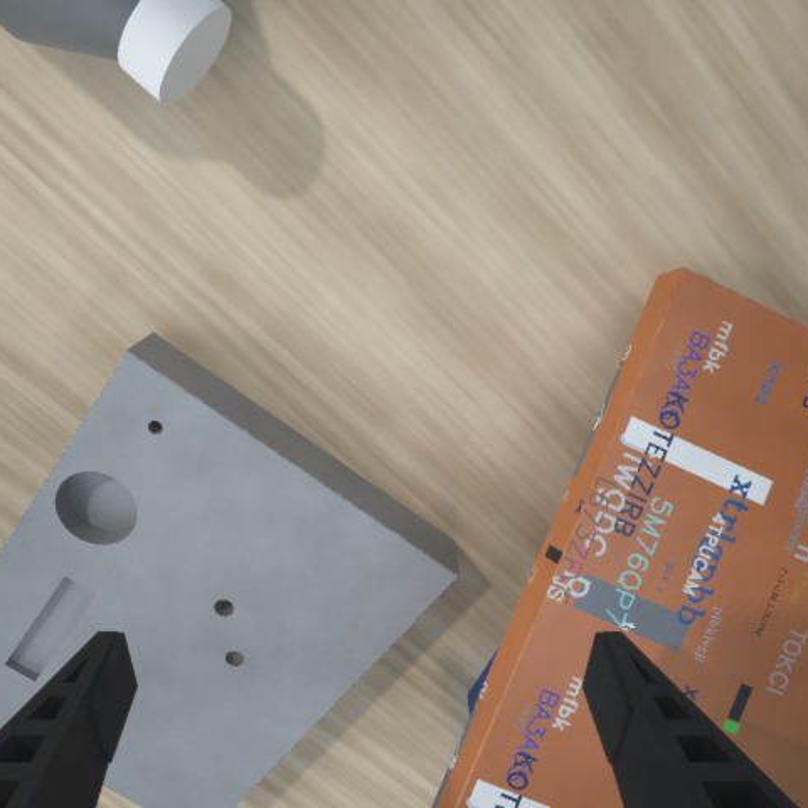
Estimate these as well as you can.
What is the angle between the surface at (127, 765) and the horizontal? 0 deg.
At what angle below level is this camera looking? 70 deg.
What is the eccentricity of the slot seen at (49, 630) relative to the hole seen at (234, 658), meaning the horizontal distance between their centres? 0.072 metres.
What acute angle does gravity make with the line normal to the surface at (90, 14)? 40 deg.
